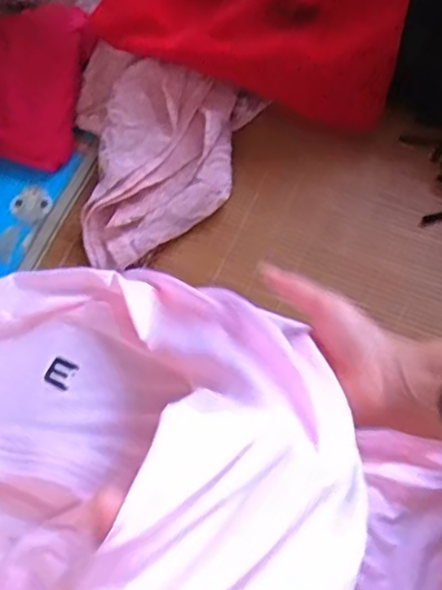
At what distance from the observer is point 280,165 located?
589 mm

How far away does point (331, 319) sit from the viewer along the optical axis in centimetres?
39.2

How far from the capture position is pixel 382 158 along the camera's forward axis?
1.920 feet

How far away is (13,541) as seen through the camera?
48.2cm

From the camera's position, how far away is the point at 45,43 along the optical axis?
0.590m

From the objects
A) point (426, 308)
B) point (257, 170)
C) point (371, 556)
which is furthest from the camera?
point (257, 170)

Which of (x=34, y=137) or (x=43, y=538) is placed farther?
(x=34, y=137)

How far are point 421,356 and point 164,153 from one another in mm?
323

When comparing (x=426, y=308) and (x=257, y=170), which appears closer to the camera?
(x=426, y=308)

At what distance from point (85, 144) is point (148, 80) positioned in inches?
3.72

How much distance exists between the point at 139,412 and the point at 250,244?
17.8 centimetres

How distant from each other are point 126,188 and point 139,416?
0.662 ft

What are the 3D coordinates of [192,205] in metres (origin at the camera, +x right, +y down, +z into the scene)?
(-0.024, -0.081, 0.561)

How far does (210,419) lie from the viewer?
0.226 metres

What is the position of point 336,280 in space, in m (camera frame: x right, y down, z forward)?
(0.104, -0.013, 0.546)

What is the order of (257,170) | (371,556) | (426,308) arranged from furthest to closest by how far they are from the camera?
(257,170) → (426,308) → (371,556)

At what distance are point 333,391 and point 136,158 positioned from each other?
0.328 m

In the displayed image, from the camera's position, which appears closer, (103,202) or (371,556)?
(371,556)

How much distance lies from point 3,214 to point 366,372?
0.397m

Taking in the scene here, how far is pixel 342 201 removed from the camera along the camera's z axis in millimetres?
573

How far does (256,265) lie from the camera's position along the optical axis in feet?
1.843

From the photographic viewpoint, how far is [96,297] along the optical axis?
54.3 cm

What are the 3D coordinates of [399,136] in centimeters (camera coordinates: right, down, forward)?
(17.4, -15.4, 59.0)
